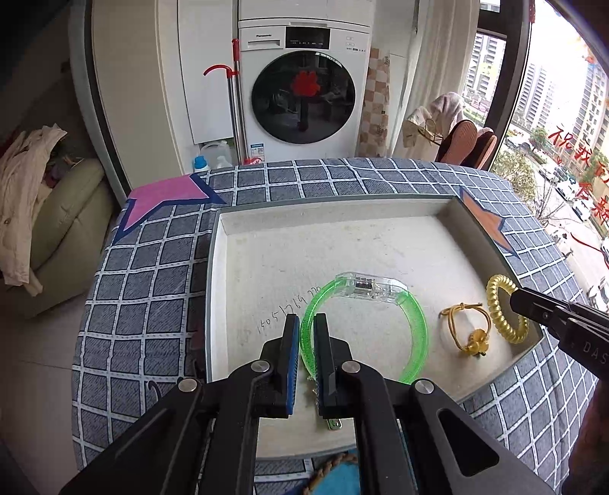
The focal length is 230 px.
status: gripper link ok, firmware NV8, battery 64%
### Checking: how far is the spot at pixel column 410, row 269 from my camera right now? Report lengths in cm. Answer in a sentence.
It's 21.9 cm away.

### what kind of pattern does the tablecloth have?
it has a grid of pale lines making dark grey-blue squares.

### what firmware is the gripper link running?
firmware NV8

### Quick one: depth of the spot at pixel column 333, row 423? Report lengths in cm. Tell me briefly.
Estimated at 13.1 cm.

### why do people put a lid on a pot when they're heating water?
the lid keeps heat and steam in, so the water boils faster.

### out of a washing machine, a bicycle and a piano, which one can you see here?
washer

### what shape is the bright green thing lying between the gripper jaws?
a round ring

### Depth of the shallow white tray at pixel column 236, row 229 from the viewer? Report lengths in cm. Tell me briefly.
Estimated at 23.2 cm.

